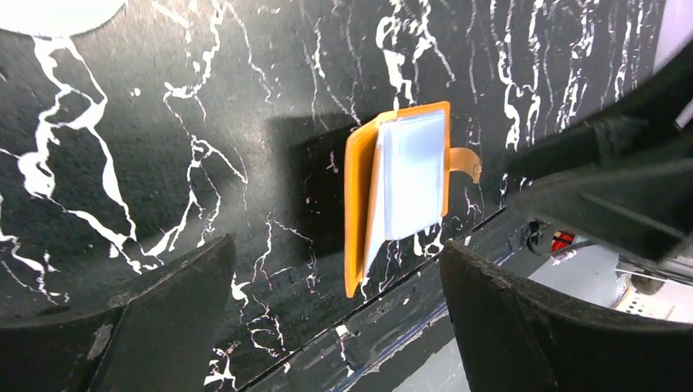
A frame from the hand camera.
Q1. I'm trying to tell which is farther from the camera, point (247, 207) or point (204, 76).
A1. My answer is point (247, 207).

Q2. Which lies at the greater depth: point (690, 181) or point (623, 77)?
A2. Point (623, 77) is deeper.

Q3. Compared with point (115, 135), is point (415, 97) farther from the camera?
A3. Yes.

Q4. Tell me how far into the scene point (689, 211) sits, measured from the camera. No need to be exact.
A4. 166 mm from the camera.

